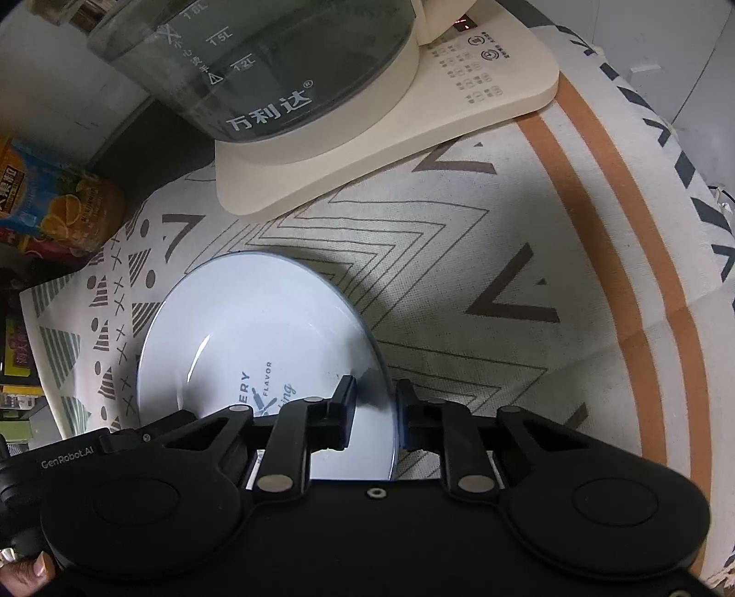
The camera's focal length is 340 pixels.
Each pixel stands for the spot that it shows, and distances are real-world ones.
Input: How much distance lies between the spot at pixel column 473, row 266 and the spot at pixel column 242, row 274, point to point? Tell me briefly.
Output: 11.9 centimetres
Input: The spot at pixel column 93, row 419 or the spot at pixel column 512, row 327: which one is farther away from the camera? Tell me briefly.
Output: The spot at pixel column 93, row 419, I'd say.
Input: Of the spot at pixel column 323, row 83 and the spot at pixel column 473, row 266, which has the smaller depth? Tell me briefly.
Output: The spot at pixel column 323, row 83 is nearer.
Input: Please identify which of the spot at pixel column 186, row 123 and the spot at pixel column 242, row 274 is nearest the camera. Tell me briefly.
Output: I'd say the spot at pixel column 242, row 274.
